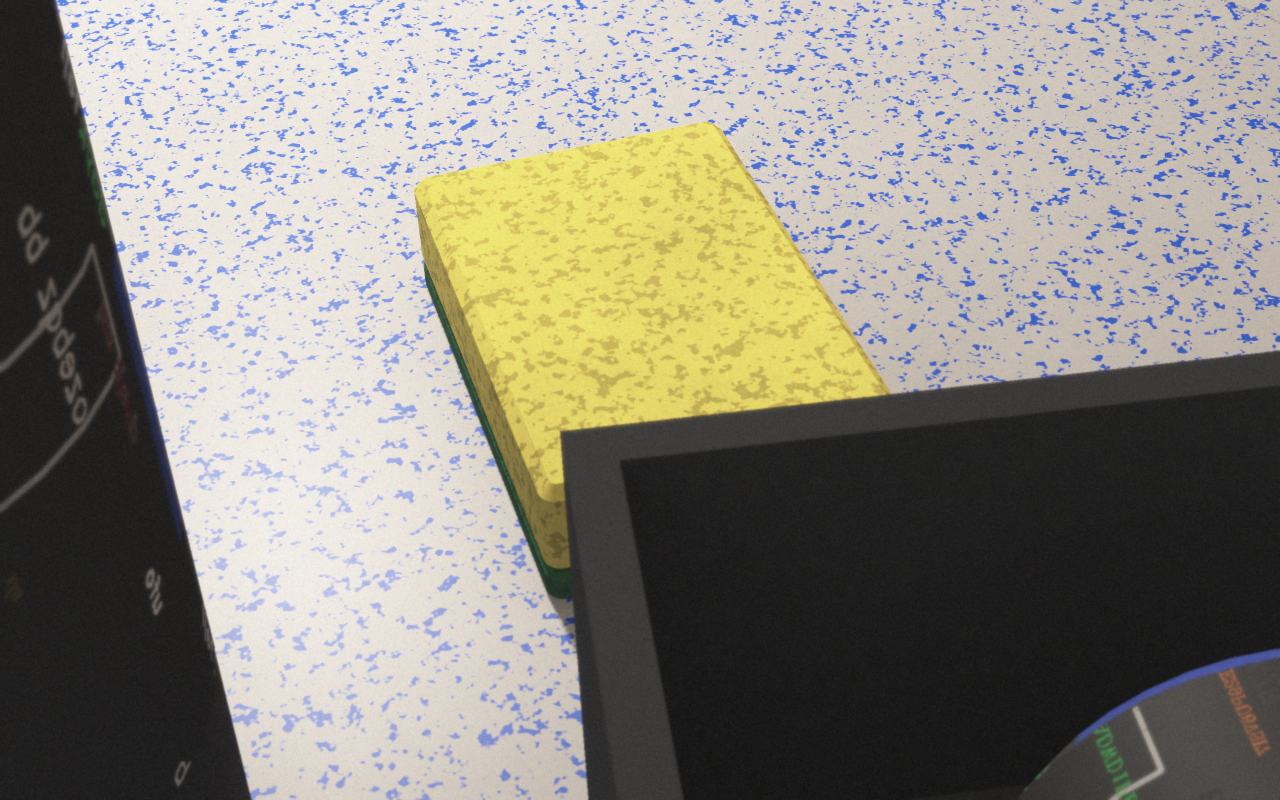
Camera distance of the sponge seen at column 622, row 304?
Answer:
~0.349 metres
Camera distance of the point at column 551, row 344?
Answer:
~0.341 metres
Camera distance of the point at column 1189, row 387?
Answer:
~0.250 metres
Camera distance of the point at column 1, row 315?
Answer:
~0.197 metres
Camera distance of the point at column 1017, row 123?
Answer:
~0.434 metres
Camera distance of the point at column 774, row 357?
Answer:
~0.337 metres
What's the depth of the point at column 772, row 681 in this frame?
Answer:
~0.273 metres
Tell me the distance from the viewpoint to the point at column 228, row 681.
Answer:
~0.319 metres
